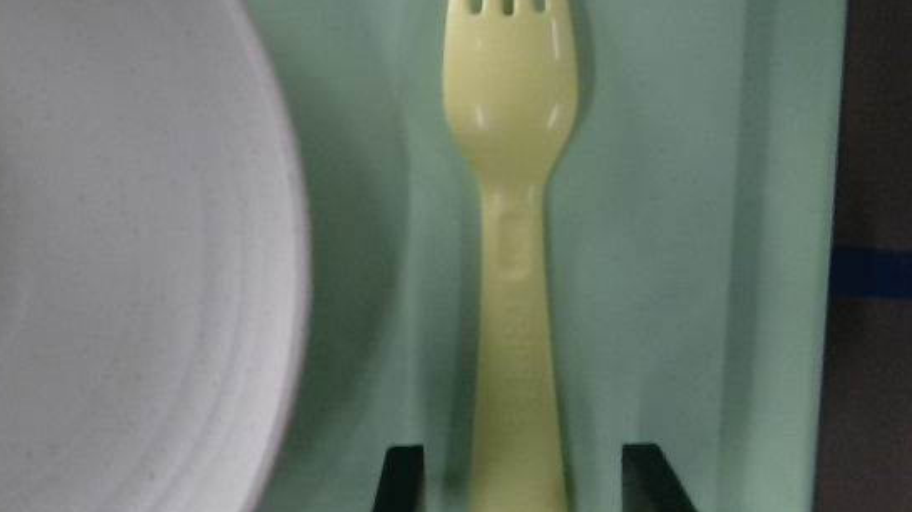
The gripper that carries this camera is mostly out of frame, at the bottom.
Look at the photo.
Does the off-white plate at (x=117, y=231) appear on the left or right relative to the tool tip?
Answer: left
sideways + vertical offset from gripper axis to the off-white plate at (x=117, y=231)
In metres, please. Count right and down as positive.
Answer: -0.084, -0.054
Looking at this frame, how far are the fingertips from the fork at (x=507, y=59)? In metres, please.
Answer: 0.089
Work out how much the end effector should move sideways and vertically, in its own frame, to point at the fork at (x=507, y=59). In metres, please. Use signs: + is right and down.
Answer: -0.003, -0.089
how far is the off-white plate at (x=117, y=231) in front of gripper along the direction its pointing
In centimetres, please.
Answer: 0.5
